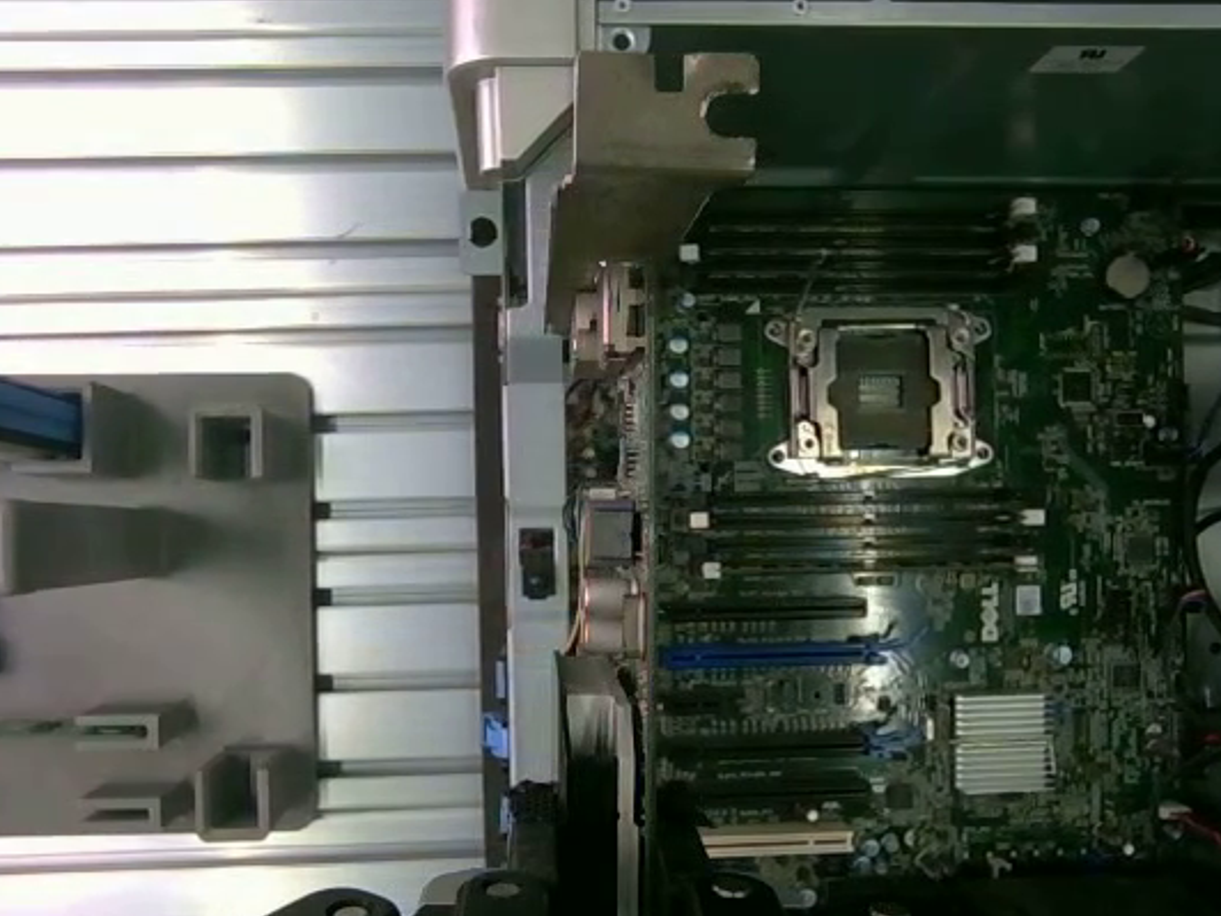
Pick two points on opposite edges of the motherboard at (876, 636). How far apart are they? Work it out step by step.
Real size ~ 30.3 cm
Edge pixels: (873, 876), (882, 197)
Size in the image = sqrt((882 - 873)**2 + (876 - 197)**2) = 679 px
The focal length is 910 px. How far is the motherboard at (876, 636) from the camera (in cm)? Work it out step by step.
Distance = focal length * real size / size in the image = 910 * 30.3 / 679 = 40.6 cm
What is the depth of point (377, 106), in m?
0.408
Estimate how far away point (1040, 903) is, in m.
0.365
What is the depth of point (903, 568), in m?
0.404
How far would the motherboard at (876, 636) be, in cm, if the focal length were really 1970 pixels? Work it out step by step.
Distance = focal length * real size / size in the image = 1970 * 30.3 / 679 = 87.9 cm
